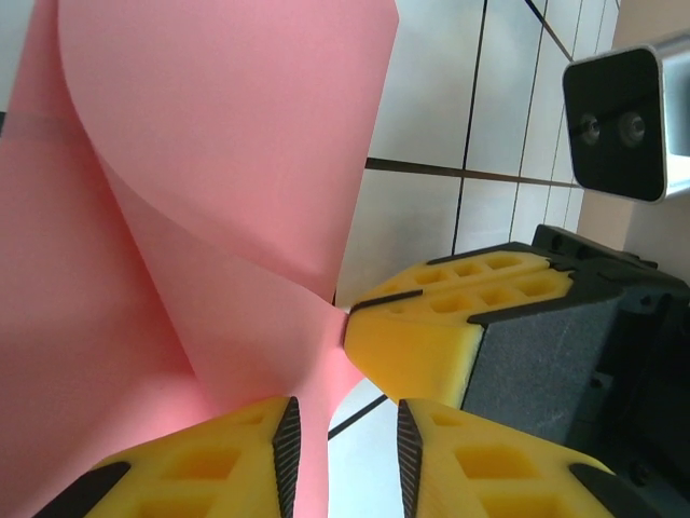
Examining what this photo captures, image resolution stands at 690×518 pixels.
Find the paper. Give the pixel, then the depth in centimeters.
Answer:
(217, 194), 10.0 centimeters

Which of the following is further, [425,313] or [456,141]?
[456,141]

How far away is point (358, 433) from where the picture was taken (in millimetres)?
177

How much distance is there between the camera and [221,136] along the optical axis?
98 mm

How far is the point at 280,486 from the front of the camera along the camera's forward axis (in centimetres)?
7.8

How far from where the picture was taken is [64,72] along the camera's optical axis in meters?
0.071

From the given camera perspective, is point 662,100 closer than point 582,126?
Yes

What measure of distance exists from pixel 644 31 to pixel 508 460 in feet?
2.126

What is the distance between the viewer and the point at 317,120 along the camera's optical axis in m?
0.123

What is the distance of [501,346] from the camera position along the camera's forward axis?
0.341 feet

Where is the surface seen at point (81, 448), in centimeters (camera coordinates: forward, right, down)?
(8.6, -5.3, 3.8)

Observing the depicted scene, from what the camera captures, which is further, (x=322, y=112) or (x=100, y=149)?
(x=322, y=112)

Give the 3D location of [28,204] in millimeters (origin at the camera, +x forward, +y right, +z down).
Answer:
(71, -53, -10)

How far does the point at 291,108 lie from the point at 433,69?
0.084 meters

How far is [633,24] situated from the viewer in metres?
0.524

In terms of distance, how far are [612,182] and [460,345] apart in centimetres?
7.6

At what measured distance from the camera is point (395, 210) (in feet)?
0.547

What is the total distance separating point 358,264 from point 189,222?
7.1 centimetres
